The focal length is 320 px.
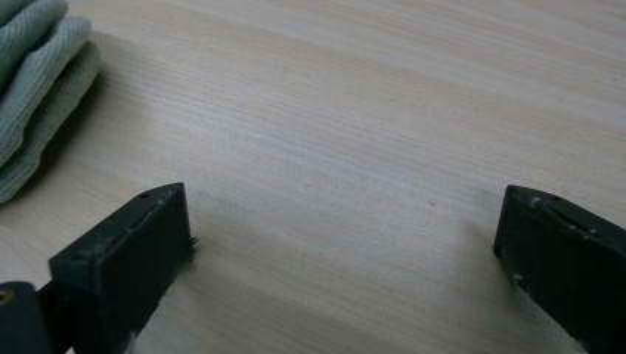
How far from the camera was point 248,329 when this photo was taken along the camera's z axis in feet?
0.289

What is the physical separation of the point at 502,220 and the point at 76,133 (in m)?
0.142

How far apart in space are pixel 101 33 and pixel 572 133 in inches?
7.54

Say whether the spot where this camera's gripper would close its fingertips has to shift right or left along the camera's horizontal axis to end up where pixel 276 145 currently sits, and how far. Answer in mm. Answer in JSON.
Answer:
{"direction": "left", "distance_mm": 21}

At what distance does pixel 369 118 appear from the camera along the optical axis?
117 mm

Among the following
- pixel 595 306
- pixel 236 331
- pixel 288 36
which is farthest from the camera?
pixel 288 36

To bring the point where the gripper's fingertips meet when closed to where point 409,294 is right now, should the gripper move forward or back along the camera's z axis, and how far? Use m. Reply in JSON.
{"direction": "back", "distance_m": 0.021}

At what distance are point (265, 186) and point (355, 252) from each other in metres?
0.036

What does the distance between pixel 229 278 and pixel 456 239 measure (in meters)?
0.069

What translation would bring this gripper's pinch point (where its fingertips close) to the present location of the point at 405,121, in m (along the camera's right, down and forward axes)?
(0.025, -0.027, 0.004)

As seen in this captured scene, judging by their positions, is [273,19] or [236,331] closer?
[236,331]

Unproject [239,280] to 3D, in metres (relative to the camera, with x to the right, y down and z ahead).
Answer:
(-0.021, 0.030, 0.093)

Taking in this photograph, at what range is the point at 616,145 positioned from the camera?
11.1 cm

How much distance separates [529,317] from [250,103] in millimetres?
110

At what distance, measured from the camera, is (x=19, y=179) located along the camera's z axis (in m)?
0.099

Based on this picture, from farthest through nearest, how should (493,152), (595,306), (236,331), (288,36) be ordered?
(288,36) > (493,152) > (236,331) > (595,306)

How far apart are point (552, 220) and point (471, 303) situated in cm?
3.6

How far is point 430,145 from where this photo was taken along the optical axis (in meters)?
0.112

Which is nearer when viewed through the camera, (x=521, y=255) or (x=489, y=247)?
(x=521, y=255)

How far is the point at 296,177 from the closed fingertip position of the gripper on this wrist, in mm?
16

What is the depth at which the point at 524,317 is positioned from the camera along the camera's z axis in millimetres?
87

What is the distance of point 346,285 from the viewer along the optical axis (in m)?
0.093

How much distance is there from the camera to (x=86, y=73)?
113 millimetres

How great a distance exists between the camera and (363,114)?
118mm

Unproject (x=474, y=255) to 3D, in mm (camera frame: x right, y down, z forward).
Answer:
(49, 24, 96)

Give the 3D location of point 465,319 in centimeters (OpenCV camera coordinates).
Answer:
(4.3, 4.0, 8.8)

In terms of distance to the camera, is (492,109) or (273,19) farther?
(273,19)
